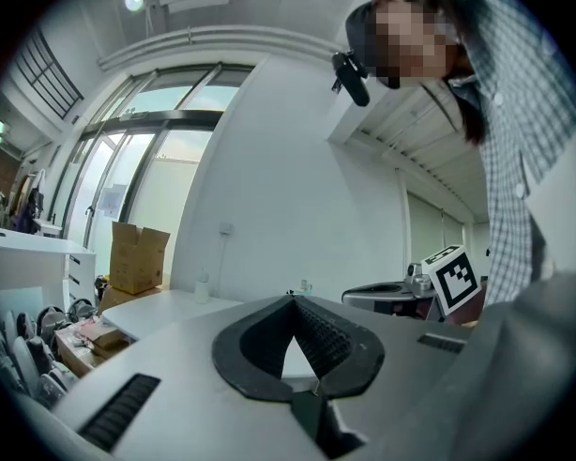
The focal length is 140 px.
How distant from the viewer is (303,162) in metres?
1.24

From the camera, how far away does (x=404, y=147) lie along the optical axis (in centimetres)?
138.7

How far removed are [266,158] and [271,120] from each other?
1.655 feet

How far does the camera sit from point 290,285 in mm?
1051

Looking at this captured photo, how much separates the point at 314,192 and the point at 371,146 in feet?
3.26

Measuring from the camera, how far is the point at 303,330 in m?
0.09

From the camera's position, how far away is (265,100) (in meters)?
1.28

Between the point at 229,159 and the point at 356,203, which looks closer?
the point at 229,159

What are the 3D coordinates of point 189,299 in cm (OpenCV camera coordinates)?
(-59.1, 41.7, 69.9)

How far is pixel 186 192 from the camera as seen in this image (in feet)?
4.18

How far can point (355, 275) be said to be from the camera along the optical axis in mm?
1187

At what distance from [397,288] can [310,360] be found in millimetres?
211

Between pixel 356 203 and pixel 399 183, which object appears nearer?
pixel 356 203

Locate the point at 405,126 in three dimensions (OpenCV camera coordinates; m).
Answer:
(1.324, -1.172, 1.088)

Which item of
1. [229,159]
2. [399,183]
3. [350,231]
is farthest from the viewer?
[399,183]

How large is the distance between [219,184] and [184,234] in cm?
47.6

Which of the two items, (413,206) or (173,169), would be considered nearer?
(173,169)

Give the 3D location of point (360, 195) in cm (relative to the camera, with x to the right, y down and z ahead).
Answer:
(74.3, -35.5, 133.2)

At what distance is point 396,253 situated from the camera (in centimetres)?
134.7

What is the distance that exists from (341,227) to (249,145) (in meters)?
1.12

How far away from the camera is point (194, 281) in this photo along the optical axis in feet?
2.96

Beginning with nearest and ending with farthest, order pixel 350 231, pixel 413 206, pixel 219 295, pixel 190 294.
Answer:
pixel 190 294 → pixel 219 295 → pixel 350 231 → pixel 413 206

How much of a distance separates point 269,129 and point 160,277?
163.8cm
